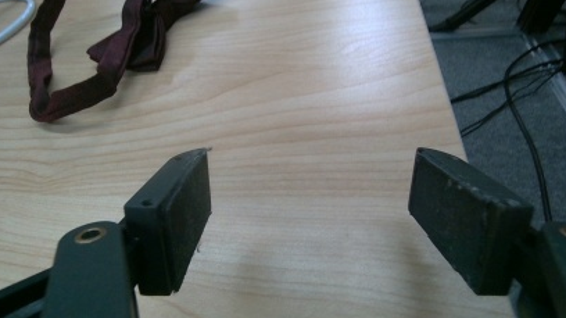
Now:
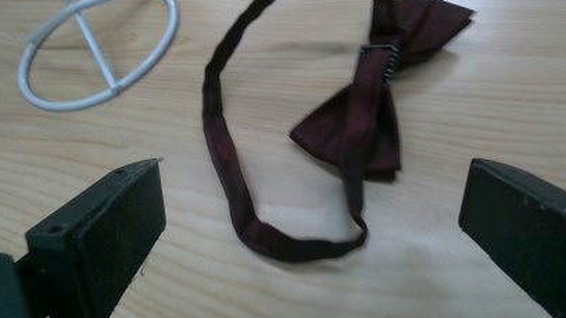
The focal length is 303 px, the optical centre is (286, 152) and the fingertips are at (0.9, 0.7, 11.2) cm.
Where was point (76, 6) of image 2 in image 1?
out of view
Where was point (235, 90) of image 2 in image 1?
[65, 45]
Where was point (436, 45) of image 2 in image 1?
out of view
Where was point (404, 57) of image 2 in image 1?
out of view
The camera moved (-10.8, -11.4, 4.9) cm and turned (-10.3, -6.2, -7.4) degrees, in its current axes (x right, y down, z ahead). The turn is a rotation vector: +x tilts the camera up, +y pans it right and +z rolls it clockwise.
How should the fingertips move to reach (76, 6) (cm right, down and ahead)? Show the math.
Same point in image 1: out of view, so can't triangulate
Depth ≈ 22.5 cm
Right of the camera ≈ -15.8 cm
Down from the camera ≈ -11.0 cm
Offset = (right, down, depth) - fingertips = (-15.8, -11.0, 22.5) - (0.9, 0.7, 11.2) = (-16.7, -11.7, 11.3) cm
Would closing now pinch that exact spot? no
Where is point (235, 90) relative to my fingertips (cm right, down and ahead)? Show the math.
Same point in image 1: (65, 45)
Lens distortion: small
With the camera's turn undone = (65, 45) rotated by (10.3, 6.2, 7.4) degrees = (114, -38)
Disparity in y = -38 - 90 = -128 px
Pixels from centre = -38 - 152 = -190 px
Depth = (focal length * move down - pixels from centre * move ahead) / disparity = (303 * (-11.4) - (-190) * 4.9) / (-128) = (-3454.2 - (-931)) / (-128) = -2523.2 / (-128) = 19.7 cm
Right of the camera = (x - centre x) * depth / focal length = (235 - 286) * 19.7 / 303 = -3.3 cm
Down from the camera = (y - centre y) * depth / focal length = (90 - 152) * 19.7 / 303 = -4.0 cm
Offset = (right, down, depth) - fingertips = (-3.3, -4.0, 19.7) - (0.9, 0.7, 11.2) = (-4.2, -4.7, 8.5) cm
Would closing now pinch that exact spot? no
